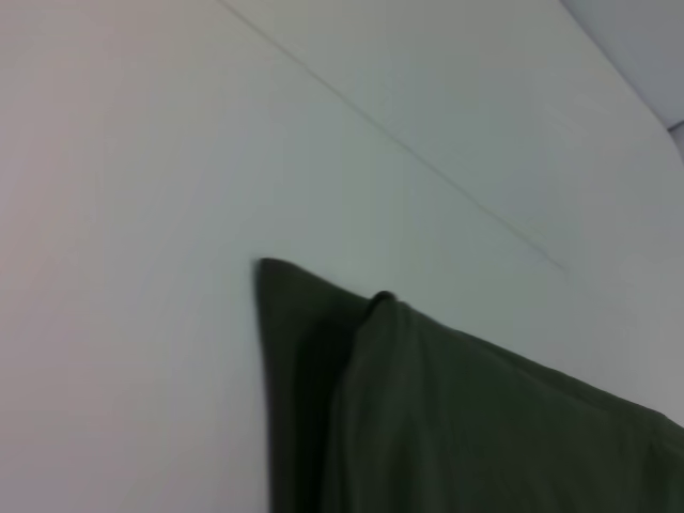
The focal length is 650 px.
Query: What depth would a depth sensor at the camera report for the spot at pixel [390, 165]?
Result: The spot at pixel [390, 165] has a depth from the camera of 38.2 centimeters.
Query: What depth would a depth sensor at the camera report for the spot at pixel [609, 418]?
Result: The spot at pixel [609, 418] has a depth from the camera of 41.2 centimeters.
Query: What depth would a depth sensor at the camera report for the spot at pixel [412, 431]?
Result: The spot at pixel [412, 431] has a depth from the camera of 27.3 centimeters.
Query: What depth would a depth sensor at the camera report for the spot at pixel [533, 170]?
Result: The spot at pixel [533, 170] has a depth from the camera of 55.2 centimeters.
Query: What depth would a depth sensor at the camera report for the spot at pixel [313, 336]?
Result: The spot at pixel [313, 336] has a depth from the camera of 26.6 centimeters.
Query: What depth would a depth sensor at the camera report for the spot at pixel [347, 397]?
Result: The spot at pixel [347, 397] has a depth from the camera of 25.6 centimeters.
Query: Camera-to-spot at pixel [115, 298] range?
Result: The spot at pixel [115, 298] sits 21.1 centimeters from the camera.
